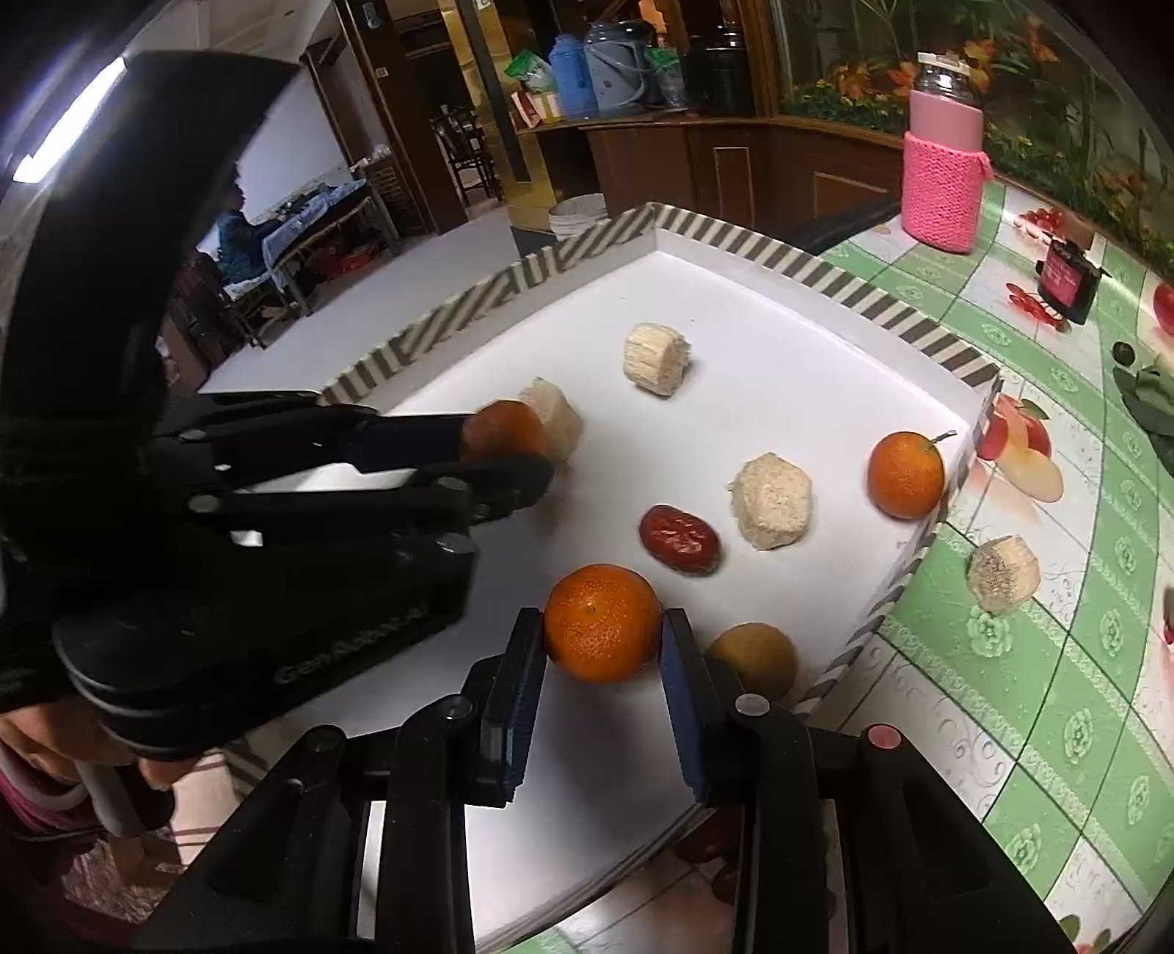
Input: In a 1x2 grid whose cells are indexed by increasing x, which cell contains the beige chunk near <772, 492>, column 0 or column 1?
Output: column 1
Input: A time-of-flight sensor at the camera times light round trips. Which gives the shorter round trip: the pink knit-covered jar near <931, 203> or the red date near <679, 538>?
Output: the red date
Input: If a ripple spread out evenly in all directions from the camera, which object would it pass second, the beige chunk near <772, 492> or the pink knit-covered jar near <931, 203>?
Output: the pink knit-covered jar
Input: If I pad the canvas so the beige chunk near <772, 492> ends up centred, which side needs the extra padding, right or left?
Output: right
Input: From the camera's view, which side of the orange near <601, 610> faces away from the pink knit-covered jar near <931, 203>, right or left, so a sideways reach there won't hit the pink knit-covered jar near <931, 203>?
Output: left
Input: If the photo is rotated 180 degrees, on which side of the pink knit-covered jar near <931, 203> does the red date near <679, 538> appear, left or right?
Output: right
